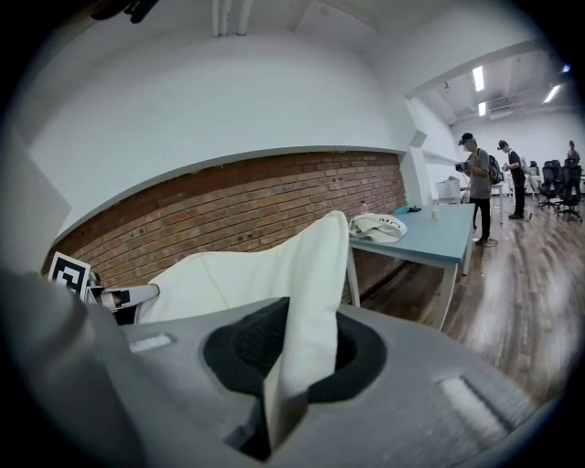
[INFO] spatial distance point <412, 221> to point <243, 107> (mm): 1385
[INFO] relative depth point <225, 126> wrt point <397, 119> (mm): -567
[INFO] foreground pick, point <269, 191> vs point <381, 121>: point <269, 191>
